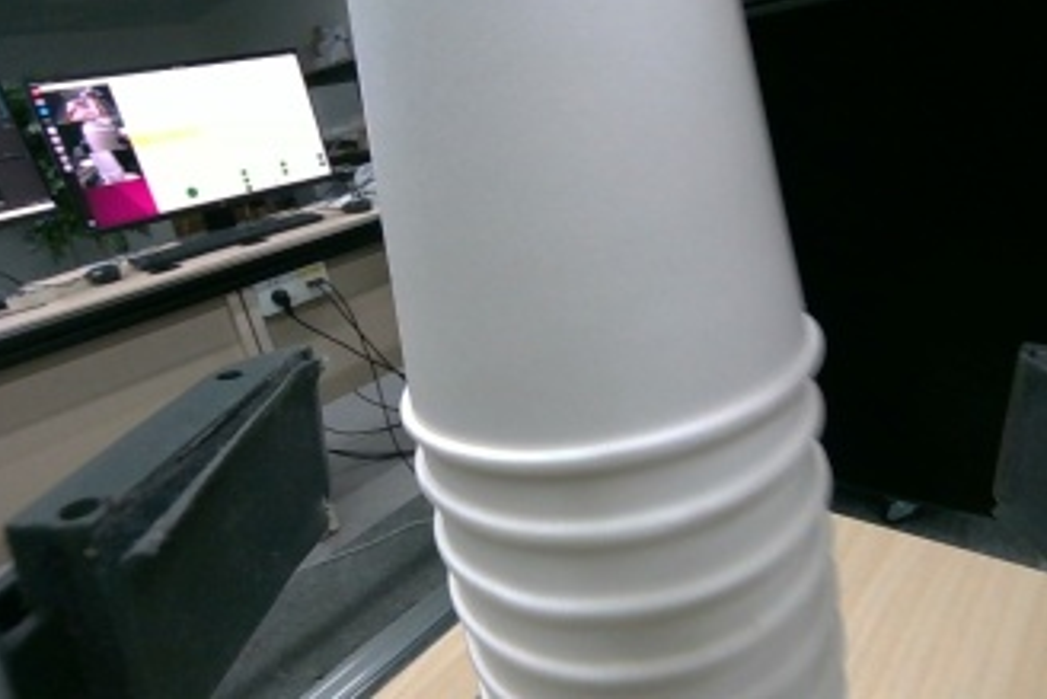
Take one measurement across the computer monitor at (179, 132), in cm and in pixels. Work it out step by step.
Real span ≈ 31.8 cm
Edge pixels: (166, 69), (196, 209)
Span in the image = √((196 - 166)² + (209 - 69)²) = 143 px
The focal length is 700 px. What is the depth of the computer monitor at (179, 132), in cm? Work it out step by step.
Distance = focal length · real span / span in the image = 700 · 31.8 / 143 = 155.7 cm
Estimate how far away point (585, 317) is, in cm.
10.7
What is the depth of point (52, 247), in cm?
236.8
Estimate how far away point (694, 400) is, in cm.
11.2
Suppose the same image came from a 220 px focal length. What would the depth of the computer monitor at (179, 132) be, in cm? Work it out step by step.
Distance = focal length · real span / span in the image = 220 · 31.8 / 143 = 48.9 cm
